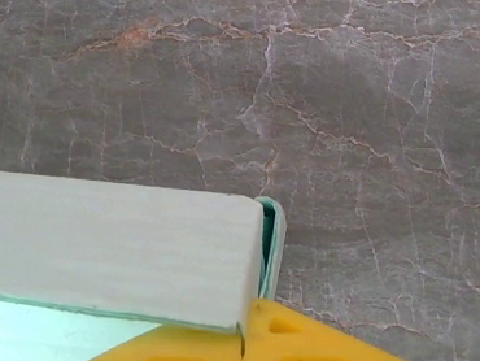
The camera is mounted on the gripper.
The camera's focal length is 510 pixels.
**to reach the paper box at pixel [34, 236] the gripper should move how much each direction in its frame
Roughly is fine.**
Left 38 mm, up 17 mm, forward 4 mm.

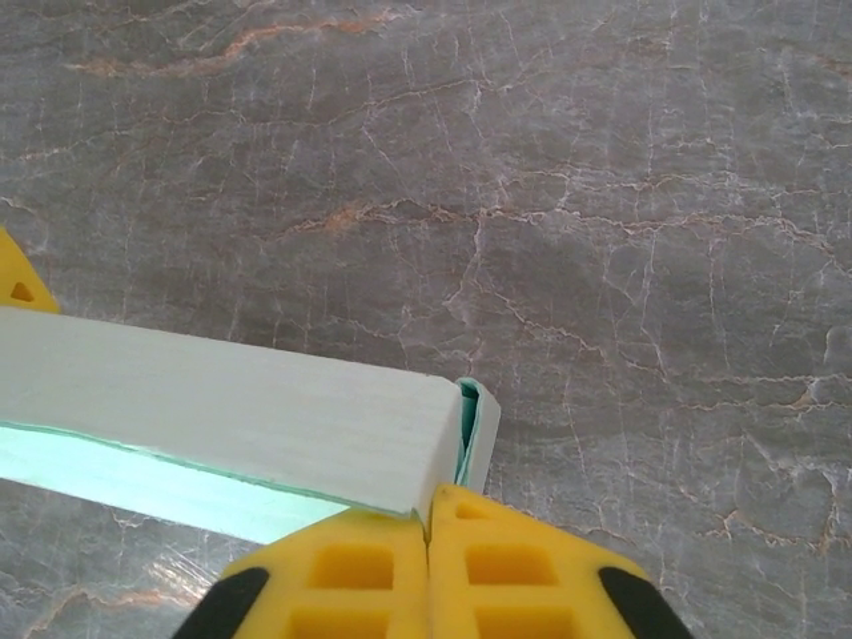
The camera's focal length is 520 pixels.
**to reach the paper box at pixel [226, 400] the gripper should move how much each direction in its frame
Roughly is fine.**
Left 40 mm, up 14 mm, forward 14 mm.

